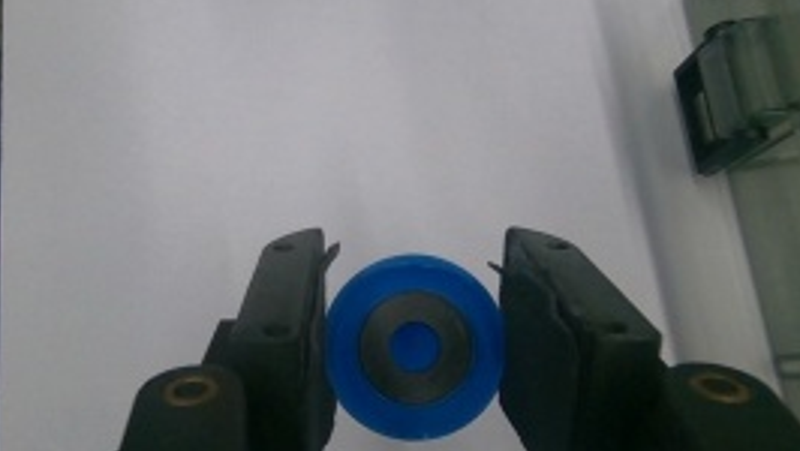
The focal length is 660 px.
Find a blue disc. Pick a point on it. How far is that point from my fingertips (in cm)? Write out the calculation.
Where the fingertips would meet: at (408, 278), depth ~ 11.2 cm
Blue disc: at (413, 314), depth ~ 8.7 cm
Ahead = object depth - fingertip depth = 8.7 - 11.2 = -2.5 cm
Right of the fingertips ~ -0.1 cm
Down from the fingertips ~ 0.3 cm
Straight-line distance = sqrt(ahead**2 + right**2 + down**2) = sqrt((-2.5)**2 + (-0.1)**2 + 0.3**2) = 2.5 cm
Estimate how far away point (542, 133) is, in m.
0.16
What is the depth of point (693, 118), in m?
0.15
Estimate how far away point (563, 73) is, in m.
0.16
